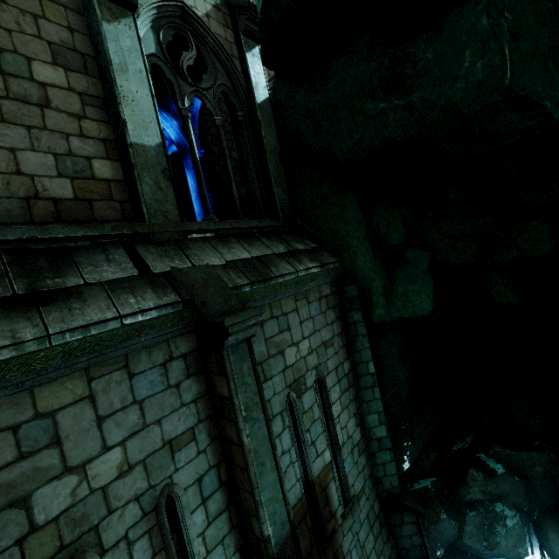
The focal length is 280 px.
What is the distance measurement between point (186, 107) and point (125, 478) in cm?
615

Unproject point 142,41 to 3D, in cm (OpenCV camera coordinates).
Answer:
(-251, -437, 513)

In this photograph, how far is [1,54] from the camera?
3652 mm

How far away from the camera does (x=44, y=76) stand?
13.0 ft

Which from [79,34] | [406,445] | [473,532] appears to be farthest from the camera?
[473,532]

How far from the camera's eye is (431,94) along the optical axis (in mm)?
3422

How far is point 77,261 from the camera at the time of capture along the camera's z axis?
3.45 metres

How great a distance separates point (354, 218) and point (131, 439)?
18.8 ft

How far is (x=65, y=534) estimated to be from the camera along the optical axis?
2748 mm

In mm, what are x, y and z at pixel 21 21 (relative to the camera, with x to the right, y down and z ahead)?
(-3555, -3555, 3850)

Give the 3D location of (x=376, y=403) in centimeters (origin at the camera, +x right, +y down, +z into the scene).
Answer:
(244, 314, 705)

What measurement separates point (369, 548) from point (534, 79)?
9.00 m

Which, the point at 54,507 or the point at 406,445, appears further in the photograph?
the point at 406,445

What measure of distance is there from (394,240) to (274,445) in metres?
4.90

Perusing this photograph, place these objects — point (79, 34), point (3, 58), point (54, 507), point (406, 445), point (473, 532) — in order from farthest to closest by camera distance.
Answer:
point (473, 532)
point (406, 445)
point (79, 34)
point (3, 58)
point (54, 507)

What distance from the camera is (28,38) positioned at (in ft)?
12.7

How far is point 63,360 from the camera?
2752mm

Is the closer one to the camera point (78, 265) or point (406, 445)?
point (78, 265)

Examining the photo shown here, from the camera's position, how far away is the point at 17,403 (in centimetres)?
263

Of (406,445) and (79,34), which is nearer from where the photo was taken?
(79,34)

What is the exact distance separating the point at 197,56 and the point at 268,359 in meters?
7.31

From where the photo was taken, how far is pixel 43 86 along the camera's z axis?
3941mm

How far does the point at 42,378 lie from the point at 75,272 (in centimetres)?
121
